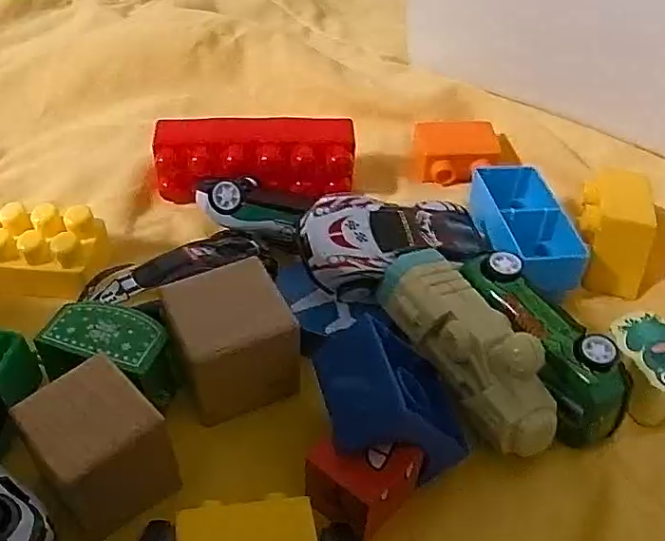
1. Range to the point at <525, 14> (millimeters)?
284
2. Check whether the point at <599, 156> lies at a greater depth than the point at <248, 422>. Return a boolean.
True
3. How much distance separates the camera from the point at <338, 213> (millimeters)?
198
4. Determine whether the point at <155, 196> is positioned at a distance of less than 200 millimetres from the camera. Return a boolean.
False
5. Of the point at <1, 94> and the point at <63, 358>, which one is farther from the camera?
point at <1, 94>
